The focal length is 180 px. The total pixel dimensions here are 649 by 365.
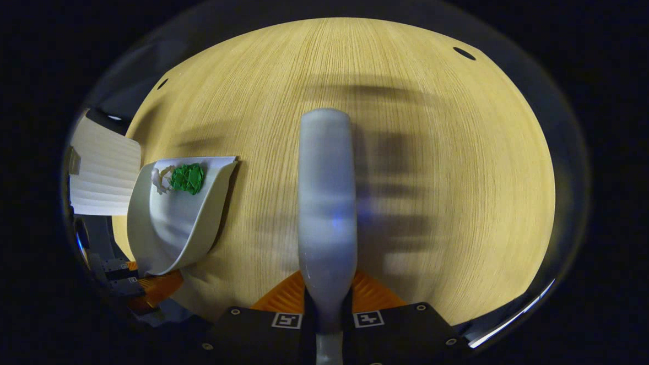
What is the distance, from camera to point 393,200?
0.475 ft

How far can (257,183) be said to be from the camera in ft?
0.528

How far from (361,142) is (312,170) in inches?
2.88

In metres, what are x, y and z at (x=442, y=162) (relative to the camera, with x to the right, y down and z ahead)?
(0.117, -0.024, 0.146)

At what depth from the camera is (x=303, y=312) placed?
7.0cm

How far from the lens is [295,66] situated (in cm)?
19.0

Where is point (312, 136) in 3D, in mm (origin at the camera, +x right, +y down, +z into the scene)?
(-8, -35, 114)

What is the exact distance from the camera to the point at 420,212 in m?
0.140

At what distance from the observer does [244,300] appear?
141mm

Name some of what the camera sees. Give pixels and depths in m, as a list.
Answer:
- desk [436,153]: 0.148 m
- broom [326,208]: 0.100 m

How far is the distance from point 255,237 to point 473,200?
22.8 centimetres

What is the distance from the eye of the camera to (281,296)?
86 mm

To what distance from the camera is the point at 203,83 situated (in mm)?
220

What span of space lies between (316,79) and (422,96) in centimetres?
12.8

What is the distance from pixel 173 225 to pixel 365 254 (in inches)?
9.57
